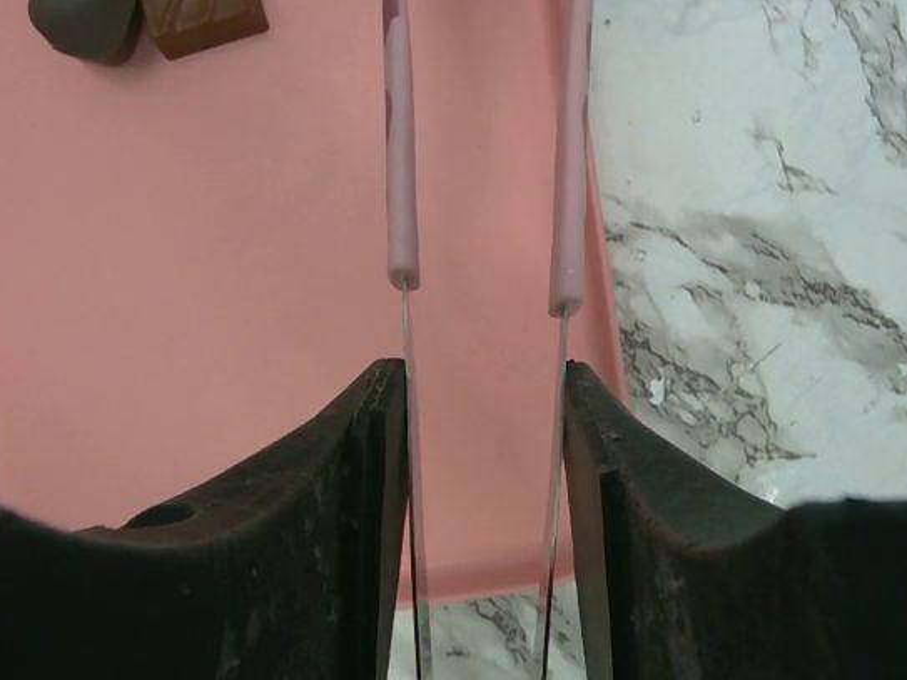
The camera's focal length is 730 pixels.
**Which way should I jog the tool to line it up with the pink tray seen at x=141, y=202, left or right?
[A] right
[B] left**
B

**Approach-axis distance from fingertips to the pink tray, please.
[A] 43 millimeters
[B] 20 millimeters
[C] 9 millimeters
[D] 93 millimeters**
D

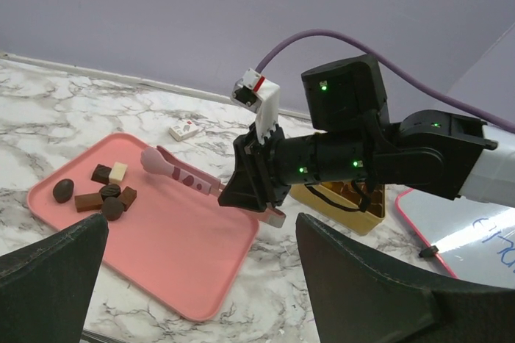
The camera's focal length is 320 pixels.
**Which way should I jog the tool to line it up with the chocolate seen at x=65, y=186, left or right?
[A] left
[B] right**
A

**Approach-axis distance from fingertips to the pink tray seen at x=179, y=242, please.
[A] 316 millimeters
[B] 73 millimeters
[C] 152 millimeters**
C

